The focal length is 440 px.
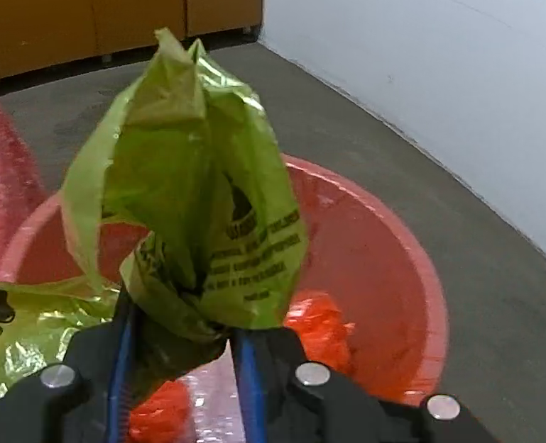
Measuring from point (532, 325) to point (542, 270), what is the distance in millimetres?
198

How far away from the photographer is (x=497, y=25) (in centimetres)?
91.7

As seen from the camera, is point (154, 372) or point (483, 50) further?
point (483, 50)

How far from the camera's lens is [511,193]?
3.483 ft

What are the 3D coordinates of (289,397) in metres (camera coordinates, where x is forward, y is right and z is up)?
(0.078, 0.004, -0.033)

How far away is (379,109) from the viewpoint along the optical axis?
1.417 m

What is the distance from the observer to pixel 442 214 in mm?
1100

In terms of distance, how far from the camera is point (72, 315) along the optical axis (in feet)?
0.367

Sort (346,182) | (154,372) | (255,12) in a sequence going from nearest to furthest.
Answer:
(154,372) → (346,182) → (255,12)

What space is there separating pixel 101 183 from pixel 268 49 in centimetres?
190.4

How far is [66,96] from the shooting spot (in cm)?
140.2

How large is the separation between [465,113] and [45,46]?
57.26 inches

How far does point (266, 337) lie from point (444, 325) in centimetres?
18.3

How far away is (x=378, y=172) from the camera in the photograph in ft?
3.980

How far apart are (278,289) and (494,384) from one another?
841 millimetres

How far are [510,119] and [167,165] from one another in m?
1.137

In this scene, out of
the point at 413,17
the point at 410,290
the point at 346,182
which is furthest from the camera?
the point at 413,17

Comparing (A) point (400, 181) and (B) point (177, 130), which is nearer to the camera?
(B) point (177, 130)

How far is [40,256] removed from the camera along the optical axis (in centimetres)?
25.1

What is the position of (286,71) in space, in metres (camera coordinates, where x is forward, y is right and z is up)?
(1.675, 0.067, 0.595)

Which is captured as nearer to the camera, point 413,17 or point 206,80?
point 206,80

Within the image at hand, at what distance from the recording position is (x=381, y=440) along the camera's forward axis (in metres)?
0.071

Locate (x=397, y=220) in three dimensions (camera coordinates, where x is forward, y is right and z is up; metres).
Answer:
(0.309, 0.091, 0.000)
